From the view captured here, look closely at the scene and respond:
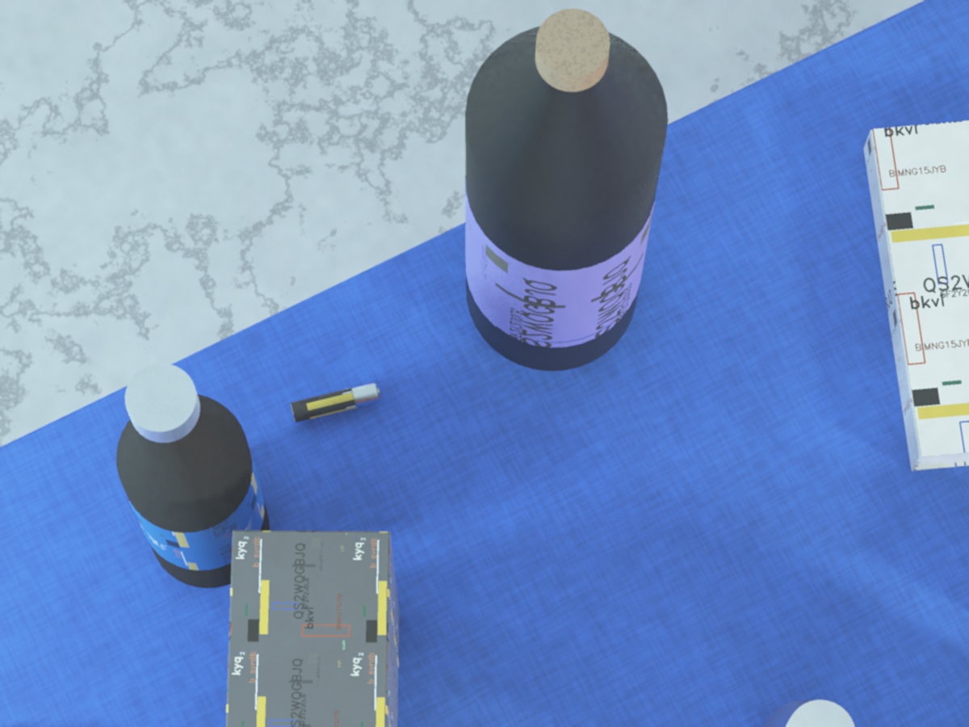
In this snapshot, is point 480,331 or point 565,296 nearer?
point 565,296

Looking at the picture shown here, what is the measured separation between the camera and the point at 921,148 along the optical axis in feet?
4.668

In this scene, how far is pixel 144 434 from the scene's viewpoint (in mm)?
1175

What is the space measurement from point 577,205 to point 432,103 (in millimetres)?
1149

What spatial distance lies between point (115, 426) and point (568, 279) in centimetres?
26.7

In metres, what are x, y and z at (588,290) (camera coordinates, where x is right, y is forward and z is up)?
(0.048, 1.298, 0.034)

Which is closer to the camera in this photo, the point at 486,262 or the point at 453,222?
the point at 486,262

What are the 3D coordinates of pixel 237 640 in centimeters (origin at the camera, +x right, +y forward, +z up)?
(-10.7, 120.4, -12.0)

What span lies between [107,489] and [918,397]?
16.04 inches

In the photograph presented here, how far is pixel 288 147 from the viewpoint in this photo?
91.08 inches

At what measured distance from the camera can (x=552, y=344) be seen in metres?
1.371

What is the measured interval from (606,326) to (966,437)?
0.187 m

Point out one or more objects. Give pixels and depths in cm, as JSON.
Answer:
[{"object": "bottle", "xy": [560, 190], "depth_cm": 118.4}]

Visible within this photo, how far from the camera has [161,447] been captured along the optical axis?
1.189 metres

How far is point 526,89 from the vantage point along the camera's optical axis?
1.159m

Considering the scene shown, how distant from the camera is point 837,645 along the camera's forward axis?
4.504 ft

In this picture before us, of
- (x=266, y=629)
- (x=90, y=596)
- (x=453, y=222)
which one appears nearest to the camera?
(x=266, y=629)

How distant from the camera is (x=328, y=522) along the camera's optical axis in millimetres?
1390
